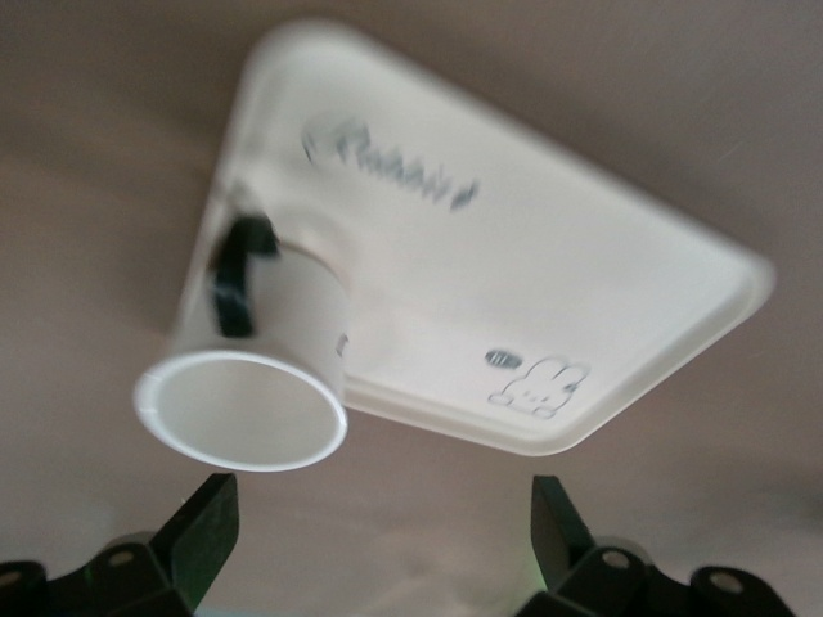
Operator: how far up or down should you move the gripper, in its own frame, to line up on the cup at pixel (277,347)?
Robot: up 43 mm
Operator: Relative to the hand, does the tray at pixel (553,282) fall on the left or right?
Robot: right
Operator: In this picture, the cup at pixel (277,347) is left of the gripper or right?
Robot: left
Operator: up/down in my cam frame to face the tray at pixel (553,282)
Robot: up
